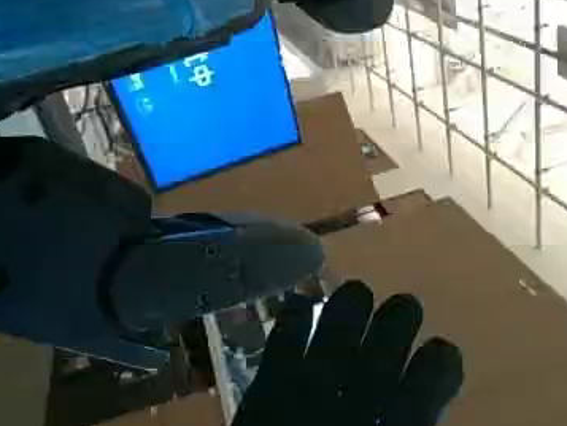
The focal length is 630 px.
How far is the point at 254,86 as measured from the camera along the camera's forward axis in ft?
4.378

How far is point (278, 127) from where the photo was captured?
1398mm

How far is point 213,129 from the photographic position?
136.9 centimetres

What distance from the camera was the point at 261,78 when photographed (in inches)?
52.26

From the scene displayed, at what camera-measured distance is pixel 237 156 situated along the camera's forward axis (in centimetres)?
141.7

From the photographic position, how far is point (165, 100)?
1.313 metres

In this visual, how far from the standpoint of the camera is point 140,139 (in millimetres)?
1346
